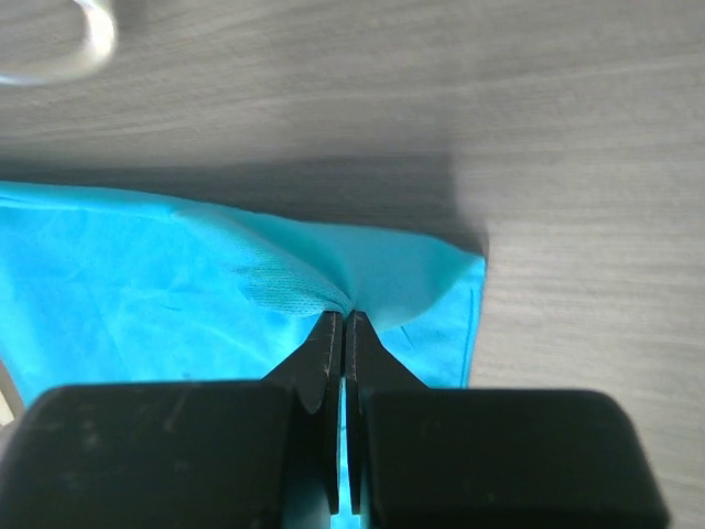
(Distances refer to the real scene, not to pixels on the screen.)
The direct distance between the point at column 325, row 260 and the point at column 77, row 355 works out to 387 mm.
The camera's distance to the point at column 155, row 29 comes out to 251 mm.
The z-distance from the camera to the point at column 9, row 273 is 412 mm.
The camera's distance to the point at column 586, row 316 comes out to 223 mm.
